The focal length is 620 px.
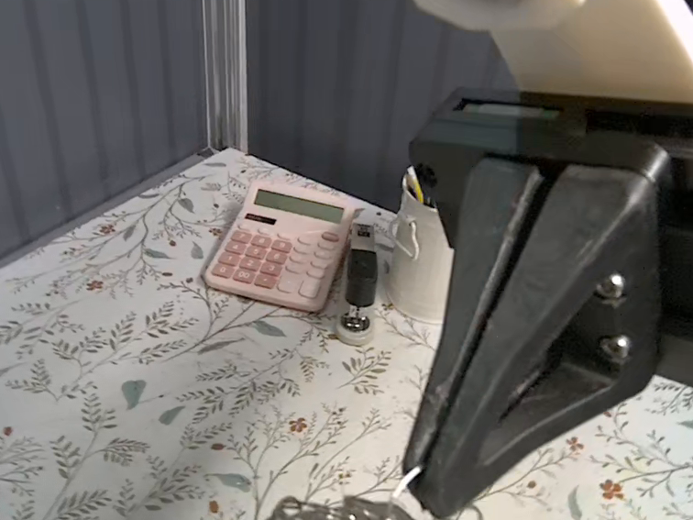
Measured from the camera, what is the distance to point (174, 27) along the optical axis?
772 mm

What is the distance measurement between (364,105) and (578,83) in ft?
2.088

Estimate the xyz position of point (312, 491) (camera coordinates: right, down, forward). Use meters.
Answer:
(-0.024, 0.158, 0.433)

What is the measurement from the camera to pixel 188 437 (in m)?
0.461

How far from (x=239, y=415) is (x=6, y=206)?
1.091ft

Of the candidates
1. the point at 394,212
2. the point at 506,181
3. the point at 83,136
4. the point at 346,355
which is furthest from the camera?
the point at 394,212

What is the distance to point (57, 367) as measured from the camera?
1.667 feet

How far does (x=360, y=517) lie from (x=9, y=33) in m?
0.594

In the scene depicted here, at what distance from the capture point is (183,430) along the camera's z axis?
0.467 metres

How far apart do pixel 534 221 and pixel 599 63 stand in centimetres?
3.7

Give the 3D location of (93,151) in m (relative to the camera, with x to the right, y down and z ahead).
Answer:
(-0.275, -0.105, 0.713)

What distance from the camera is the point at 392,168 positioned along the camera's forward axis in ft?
2.627

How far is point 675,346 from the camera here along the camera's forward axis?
16.2cm

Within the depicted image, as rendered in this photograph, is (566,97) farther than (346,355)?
No

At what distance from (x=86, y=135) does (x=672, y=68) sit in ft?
2.175

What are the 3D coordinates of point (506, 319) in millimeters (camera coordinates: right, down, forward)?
(37, 13, 139)

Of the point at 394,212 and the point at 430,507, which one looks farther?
the point at 394,212

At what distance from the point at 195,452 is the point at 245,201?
0.301m

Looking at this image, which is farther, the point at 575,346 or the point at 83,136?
the point at 83,136

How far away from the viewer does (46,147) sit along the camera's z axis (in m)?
0.659

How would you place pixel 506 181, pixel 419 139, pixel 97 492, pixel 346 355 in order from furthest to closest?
pixel 346 355 > pixel 97 492 > pixel 419 139 > pixel 506 181

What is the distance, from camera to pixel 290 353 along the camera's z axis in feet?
1.796

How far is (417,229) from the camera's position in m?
0.558
